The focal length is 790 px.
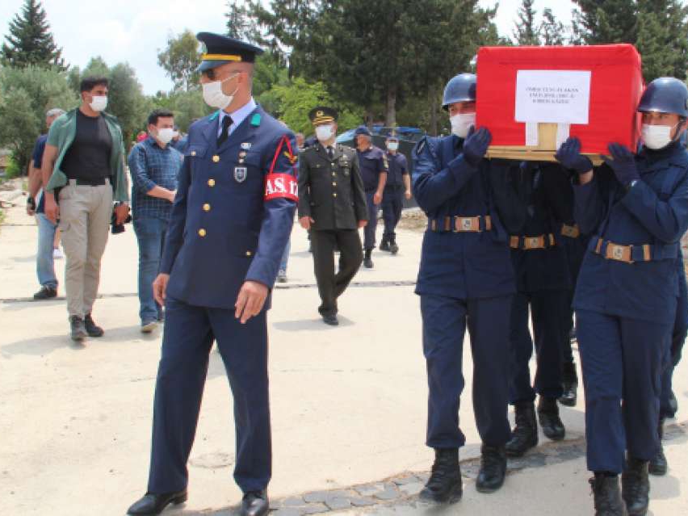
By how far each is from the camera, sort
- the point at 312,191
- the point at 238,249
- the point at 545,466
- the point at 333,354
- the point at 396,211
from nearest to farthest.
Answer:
the point at 238,249 → the point at 545,466 → the point at 333,354 → the point at 312,191 → the point at 396,211

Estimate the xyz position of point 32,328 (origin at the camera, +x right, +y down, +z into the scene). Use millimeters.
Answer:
(-2835, 642, 7394)

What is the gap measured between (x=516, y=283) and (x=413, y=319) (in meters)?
3.77

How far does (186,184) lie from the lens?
3.97 meters

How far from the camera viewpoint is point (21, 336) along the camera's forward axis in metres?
7.11

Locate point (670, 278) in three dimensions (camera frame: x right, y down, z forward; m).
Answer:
(1.66, 0.11, 3.91)

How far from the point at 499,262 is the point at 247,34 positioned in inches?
1940

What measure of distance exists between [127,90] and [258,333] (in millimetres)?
47539

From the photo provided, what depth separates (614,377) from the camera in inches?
149

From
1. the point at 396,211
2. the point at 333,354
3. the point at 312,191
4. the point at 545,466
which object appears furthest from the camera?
the point at 396,211

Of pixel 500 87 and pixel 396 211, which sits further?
pixel 396 211

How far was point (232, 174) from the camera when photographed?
12.2 feet

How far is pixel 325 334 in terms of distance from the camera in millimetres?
7485

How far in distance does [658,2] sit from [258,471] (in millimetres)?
36588

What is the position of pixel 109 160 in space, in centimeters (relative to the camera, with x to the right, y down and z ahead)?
(-212, -89, 730)

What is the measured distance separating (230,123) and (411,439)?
2.23 metres

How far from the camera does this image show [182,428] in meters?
3.81

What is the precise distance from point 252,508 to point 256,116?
1.85 metres

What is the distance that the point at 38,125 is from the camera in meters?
35.7

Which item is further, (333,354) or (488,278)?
(333,354)

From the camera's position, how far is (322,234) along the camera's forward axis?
27.0 feet

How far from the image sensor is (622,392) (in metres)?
3.87
